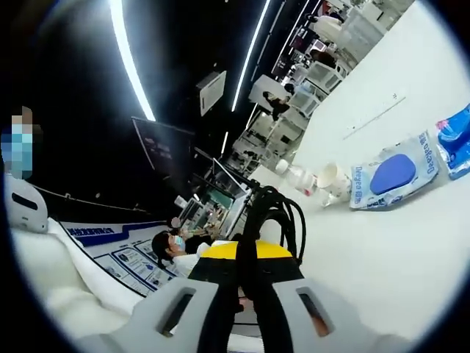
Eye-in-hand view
breadth of the bottle (centimetres): 4.9
more distant: the cup at pixel [333, 180] or the bottle: bottle
the bottle at pixel [296, 176] ↔ the cup at pixel [333, 180] distance (centimetres): 9.9
